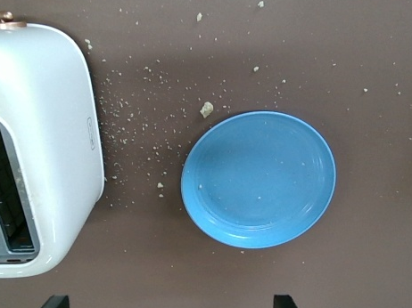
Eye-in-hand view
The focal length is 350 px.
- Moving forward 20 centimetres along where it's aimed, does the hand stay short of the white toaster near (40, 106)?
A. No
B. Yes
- A
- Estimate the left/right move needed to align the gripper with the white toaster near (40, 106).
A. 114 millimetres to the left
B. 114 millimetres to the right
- A
